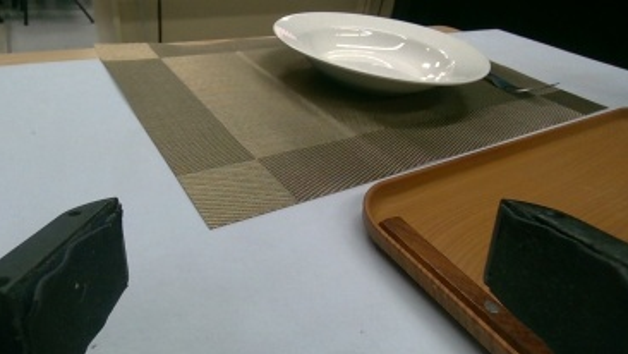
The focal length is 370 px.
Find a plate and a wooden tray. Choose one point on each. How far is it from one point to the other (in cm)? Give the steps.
Plate: at (385, 55), depth ≈ 42.4 cm
Wooden tray: at (560, 169), depth ≈ 27.2 cm
Offset in the image plane ≈ 16.6 cm
Depth offset = 42.4 - 27.2 = 15.2 cm
Total distance = sqrt(offset in the image plane^2 + depth offset^2) = sqrt(16.6^2 + 15.2^2) = 22.5 cm
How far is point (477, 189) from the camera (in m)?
0.24
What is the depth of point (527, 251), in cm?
8.0
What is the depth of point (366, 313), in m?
0.16
